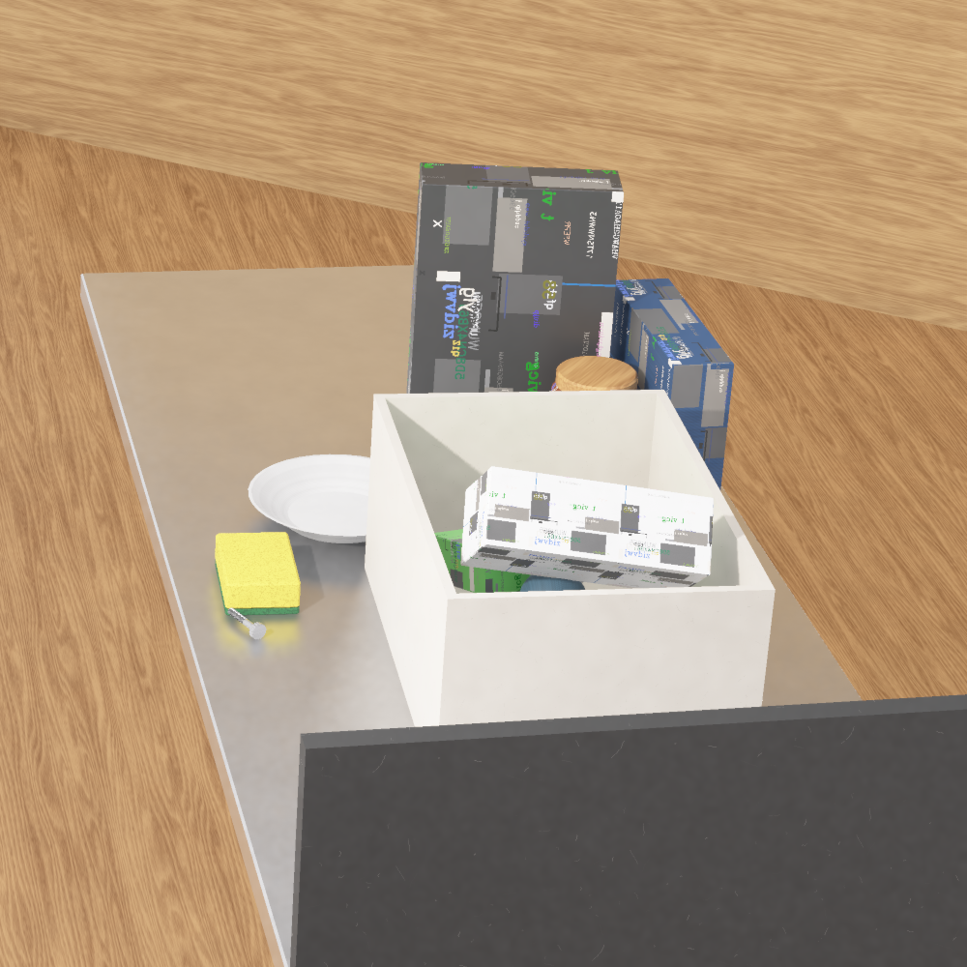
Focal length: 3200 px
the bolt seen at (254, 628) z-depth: 2.72 m
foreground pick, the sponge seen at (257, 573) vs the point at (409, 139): the sponge seen at (257, 573)
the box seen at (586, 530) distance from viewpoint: 2.52 m
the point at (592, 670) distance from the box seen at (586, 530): 0.11 m
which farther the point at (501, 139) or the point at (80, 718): the point at (501, 139)
